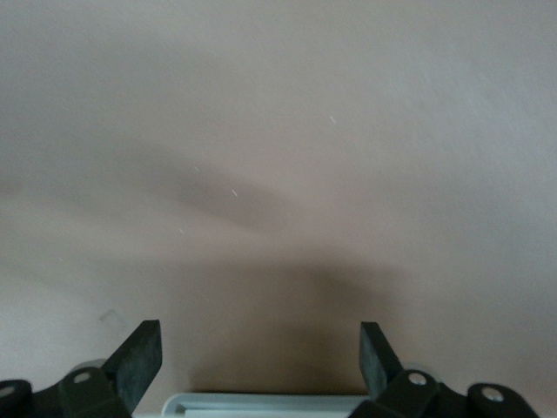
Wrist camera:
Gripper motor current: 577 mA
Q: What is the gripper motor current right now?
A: The gripper motor current is 577 mA.
Q: Checking: how far is pixel (444, 133) from my camera right now in millimetres?
A: around 247mm
Q: Quick check: how far is pixel (166, 273) from the point at pixel (279, 131) in millimetres?
A: around 162mm
Q: If you measured from the camera, would pixel (185, 59) or pixel (280, 320) be closer?
A: pixel (185, 59)
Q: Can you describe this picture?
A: Two black gripper fingers and a pale, round-cornered edge show at the bottom, in front of a mostly bare, greyish-beige surface with soft shadows and a few small light marks.
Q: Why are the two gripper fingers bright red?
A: The gripper fingers are black, not red.
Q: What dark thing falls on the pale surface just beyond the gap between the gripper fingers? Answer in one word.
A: Shadow
